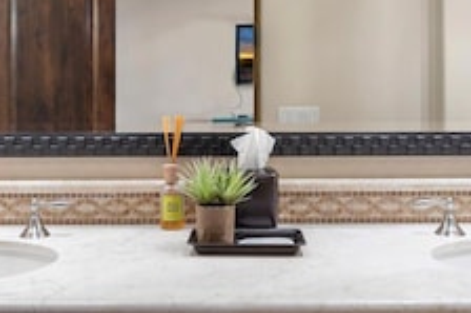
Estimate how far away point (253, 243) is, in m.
1.441
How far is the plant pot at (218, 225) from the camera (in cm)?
144.9
